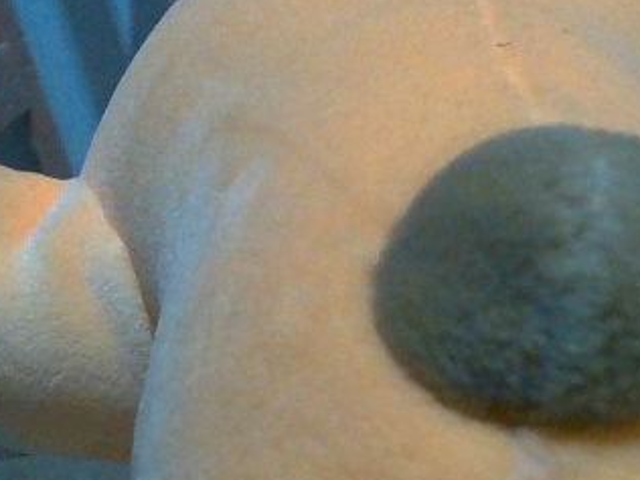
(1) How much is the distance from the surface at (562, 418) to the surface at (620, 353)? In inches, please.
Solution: Around 0.3 in.
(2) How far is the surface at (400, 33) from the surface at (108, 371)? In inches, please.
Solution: Around 2.2 in.
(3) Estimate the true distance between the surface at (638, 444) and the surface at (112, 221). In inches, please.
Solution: Around 2.9 in.
